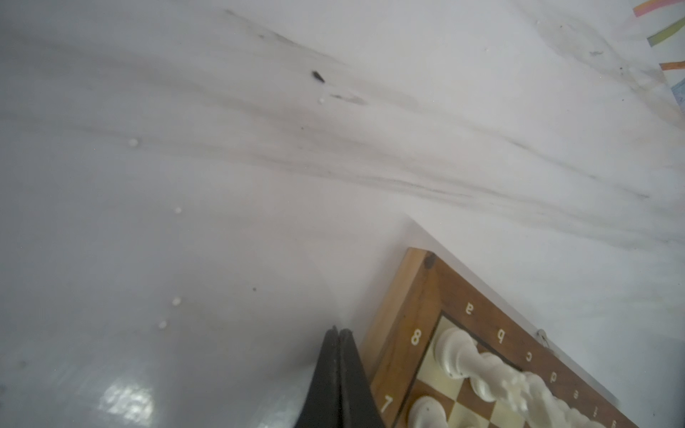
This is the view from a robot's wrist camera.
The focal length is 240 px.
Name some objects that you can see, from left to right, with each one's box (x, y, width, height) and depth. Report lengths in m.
1. wooden chess board: [360, 249, 277, 179]; 0.100 m
2. white chess piece: [435, 327, 94, 86]; 0.098 m
3. white chess piece: [523, 372, 45, 56]; 0.107 m

